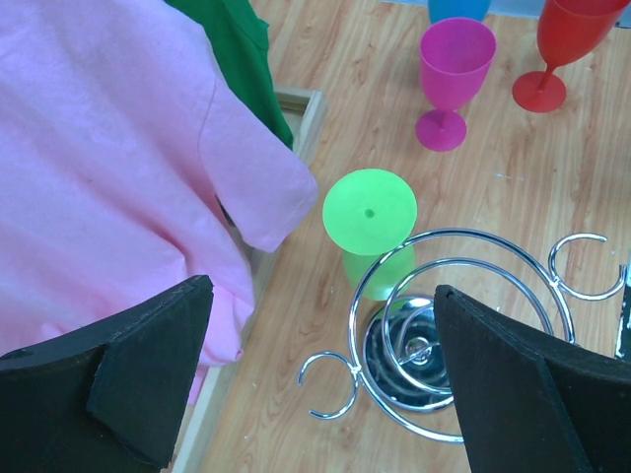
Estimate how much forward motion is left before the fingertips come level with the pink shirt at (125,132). 0.129 m.
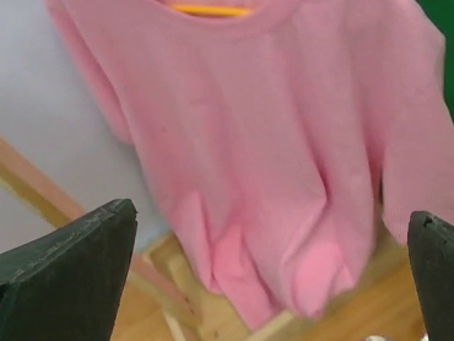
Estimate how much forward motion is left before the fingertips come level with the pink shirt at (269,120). 0.256 m.
